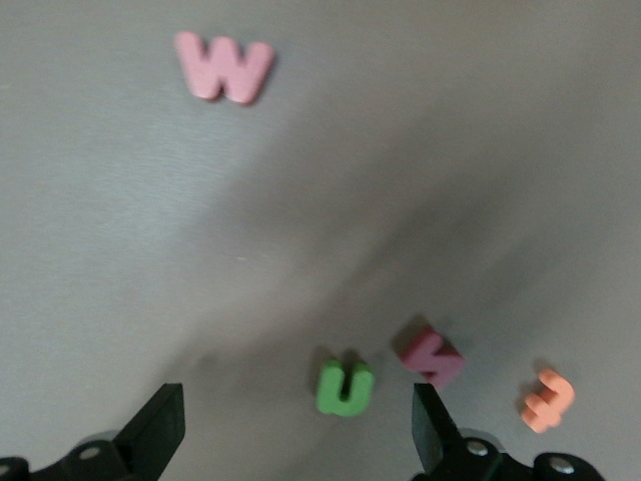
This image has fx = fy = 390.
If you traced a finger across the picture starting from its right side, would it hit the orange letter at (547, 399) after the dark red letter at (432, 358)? no
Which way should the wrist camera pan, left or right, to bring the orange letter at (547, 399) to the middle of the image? right
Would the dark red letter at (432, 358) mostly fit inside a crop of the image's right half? yes
